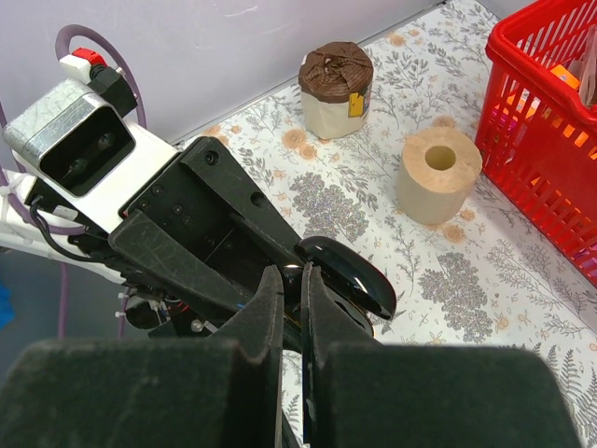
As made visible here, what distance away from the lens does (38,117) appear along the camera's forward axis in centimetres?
15.3

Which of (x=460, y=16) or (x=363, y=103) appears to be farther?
(x=460, y=16)

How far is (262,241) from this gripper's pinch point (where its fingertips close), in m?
0.051

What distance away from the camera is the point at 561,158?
0.415 meters

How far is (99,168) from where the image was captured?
0.619 feet

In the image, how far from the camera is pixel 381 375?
0.032 m

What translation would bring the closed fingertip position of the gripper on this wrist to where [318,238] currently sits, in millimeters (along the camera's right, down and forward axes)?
(10, -14, 16)

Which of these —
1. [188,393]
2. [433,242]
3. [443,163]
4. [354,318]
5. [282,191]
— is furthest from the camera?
[282,191]

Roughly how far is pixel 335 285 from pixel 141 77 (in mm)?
612

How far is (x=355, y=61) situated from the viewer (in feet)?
1.859

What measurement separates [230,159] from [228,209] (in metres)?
0.028

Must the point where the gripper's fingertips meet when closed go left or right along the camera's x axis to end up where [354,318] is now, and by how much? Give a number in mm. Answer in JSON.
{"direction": "right", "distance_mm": 27}

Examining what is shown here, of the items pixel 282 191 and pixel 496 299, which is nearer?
pixel 496 299

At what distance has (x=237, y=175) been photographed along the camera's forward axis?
0.197m

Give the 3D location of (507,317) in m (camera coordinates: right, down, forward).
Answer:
(0.290, 0.124, 0.503)

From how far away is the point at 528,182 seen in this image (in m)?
0.496

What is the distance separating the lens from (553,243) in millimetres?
527

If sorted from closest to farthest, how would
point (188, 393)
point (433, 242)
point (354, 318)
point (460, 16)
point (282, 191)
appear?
point (188, 393), point (354, 318), point (433, 242), point (282, 191), point (460, 16)

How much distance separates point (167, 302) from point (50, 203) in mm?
376

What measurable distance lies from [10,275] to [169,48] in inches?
19.29

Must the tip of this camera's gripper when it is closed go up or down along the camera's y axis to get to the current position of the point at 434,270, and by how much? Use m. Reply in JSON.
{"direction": "down", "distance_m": 0.043}

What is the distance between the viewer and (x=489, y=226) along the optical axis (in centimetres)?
55.7

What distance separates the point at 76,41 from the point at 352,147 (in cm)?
45.4

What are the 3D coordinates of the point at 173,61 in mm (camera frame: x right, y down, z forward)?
(-218, -289, 630)

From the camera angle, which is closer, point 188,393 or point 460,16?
point 188,393

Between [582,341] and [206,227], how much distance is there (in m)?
0.526

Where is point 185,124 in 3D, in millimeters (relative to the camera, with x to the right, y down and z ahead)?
(-235, -214, 755)
